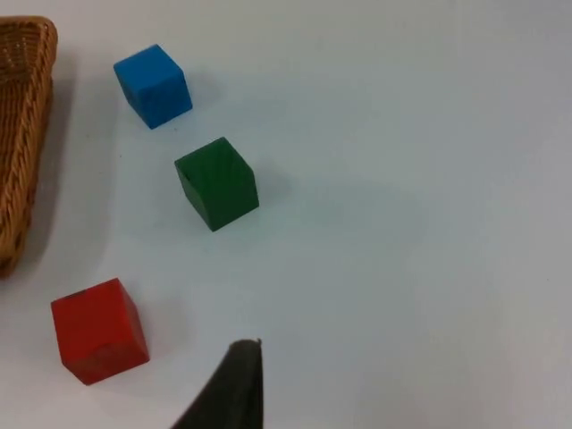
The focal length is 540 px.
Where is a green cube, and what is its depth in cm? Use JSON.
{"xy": [217, 179], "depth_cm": 44.1}
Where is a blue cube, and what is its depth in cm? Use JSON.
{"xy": [152, 79], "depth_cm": 50.7}
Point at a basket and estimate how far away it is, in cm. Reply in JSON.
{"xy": [29, 37], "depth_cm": 54.5}
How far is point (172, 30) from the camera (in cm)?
62.8
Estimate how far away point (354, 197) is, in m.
0.488
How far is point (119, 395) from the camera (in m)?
0.401
